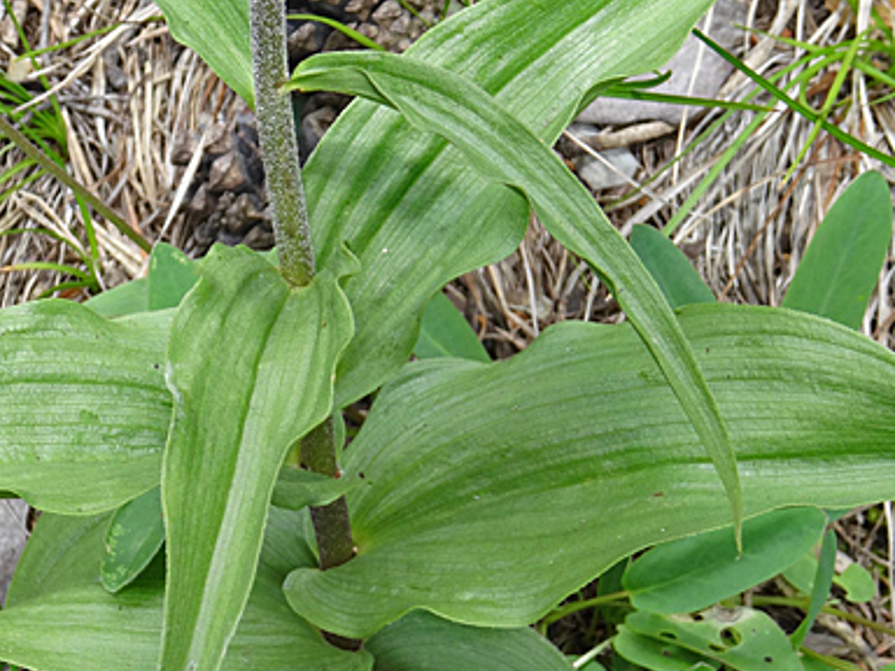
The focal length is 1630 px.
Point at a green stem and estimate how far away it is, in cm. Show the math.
Location: (334, 511)
Opposite edges: (318, 427), (339, 564)
Apparent size = √((339 - 318)² + (564 - 427)²) = 139 px
True size ≈ 2.9 cm
Depth = focal length × true size / apparent size = 1630 × 2.9 / 139 = 34.0 cm
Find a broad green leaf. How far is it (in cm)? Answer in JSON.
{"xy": [224, 476], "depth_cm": 27.0}
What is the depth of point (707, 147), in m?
0.461
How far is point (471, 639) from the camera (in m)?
0.358
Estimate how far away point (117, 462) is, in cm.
30.7
